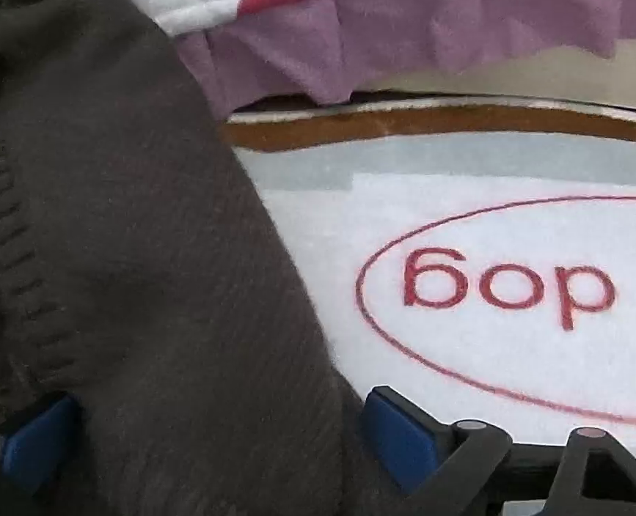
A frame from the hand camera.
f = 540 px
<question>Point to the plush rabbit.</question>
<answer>I can't see the plush rabbit here.</answer>
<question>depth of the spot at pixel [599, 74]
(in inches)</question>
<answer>7.9 inches</answer>
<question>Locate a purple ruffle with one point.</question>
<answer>[483, 24]</answer>
